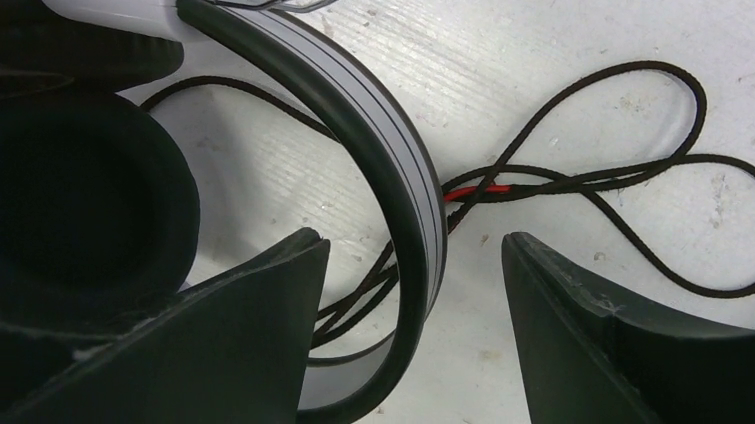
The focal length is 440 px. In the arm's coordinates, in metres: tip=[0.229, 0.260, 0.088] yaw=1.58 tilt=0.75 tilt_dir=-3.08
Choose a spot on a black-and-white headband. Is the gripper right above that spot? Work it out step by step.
Black-and-white headband: pixel (375, 155)
Going straight down, the gripper lands at: (412, 236)
Gap right in the image ≈ -0.006 m
Gap up in the image ≈ 0.031 m
Image right, in the arm's axes = (cos(yaw), sin(yaw)) = (cos(1.58), sin(1.58)) = (-0.009, 1.000)
Image up, in the arm's axes = (-sin(yaw), cos(yaw)) = (-1.000, -0.009)
Move = gap right · image right + gap up · image up = -0.006 · (-0.009, 1.000) + 0.031 · (-1.000, -0.009) = (-0.031, -0.006) m
Goal = tip + move = (0.229, 0.260) + (-0.031, -0.006) = (0.198, 0.254) m
Length of the move = √((-0.031)² + (-0.006)²) = 0.032 m
Lined up (within 0.02 m)? 0.032 ≥ 0.02, so no
